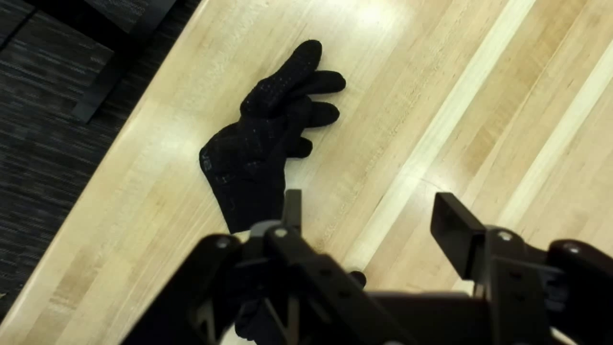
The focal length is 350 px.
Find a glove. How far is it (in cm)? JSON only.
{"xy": [261, 143], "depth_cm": 30.3}
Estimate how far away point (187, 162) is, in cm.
34.7
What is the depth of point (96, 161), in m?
1.207
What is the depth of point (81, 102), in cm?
115.5
